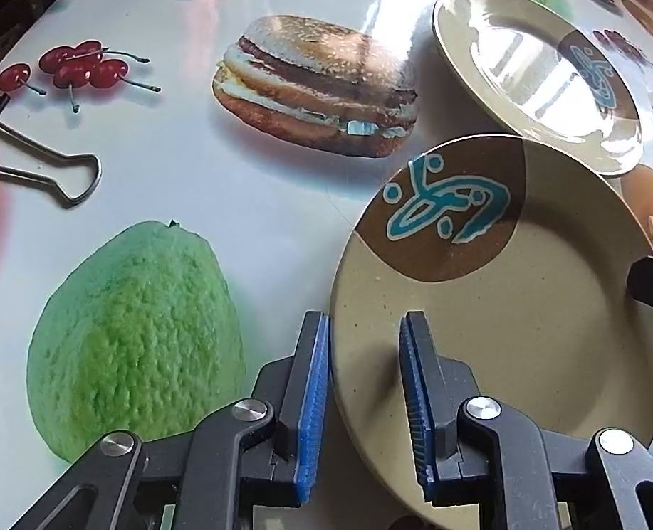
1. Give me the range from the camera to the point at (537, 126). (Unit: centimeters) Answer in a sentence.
The point at (537, 126) sits 19.6 cm from the camera.
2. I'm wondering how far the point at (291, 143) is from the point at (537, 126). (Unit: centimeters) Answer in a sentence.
The distance separating the point at (537, 126) and the point at (291, 143) is roughly 12.5 cm.
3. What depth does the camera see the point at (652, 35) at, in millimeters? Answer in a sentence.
From where the picture was taken, the point at (652, 35) is about 330 mm away.
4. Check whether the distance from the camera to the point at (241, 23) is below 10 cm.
No
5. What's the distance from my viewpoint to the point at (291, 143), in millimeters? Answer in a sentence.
The camera sees the point at (291, 143) at a depth of 171 mm.
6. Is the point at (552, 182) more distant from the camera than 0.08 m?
Yes
